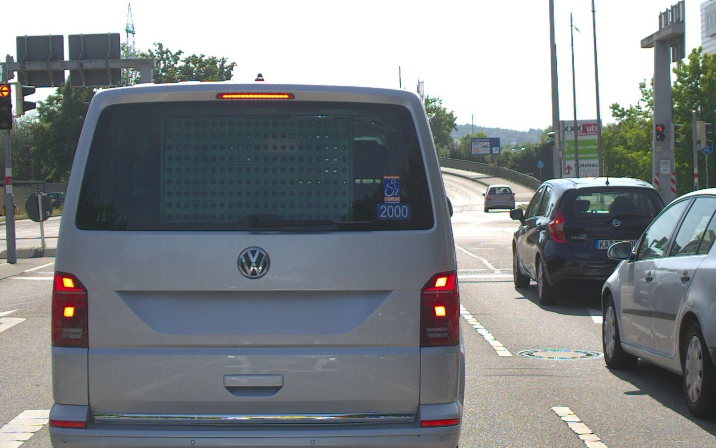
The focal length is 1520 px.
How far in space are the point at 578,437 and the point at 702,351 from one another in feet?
4.30

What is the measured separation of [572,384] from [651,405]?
1114mm

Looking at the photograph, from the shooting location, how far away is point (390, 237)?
6450 mm

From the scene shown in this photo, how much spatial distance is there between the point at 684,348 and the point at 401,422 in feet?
13.5

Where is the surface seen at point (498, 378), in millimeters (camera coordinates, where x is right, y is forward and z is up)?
(1083, 11766, -1183)

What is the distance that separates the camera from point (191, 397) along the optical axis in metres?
6.47

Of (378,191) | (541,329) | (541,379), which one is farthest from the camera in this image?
(541,329)

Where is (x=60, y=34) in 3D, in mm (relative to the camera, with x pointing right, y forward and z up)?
(-10411, 53337, 6565)

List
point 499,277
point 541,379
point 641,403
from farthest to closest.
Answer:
1. point 499,277
2. point 541,379
3. point 641,403

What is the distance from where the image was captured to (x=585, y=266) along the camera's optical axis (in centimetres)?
1770

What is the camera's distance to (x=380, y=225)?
6.50 meters

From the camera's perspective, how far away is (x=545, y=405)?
34.0 feet

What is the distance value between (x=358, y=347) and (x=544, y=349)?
7535mm

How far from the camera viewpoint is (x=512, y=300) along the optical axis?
750 inches

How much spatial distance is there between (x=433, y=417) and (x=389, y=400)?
0.74 feet

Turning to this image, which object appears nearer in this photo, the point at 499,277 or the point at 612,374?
the point at 612,374

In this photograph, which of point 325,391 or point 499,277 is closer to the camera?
point 325,391

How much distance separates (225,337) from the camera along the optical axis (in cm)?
646

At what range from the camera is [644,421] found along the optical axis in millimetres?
9630

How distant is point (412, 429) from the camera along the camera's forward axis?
6498 millimetres

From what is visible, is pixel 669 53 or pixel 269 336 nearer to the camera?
pixel 269 336

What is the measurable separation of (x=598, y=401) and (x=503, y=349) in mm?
3237

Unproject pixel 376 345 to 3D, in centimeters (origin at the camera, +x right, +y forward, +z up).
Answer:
(8, 645, -51)
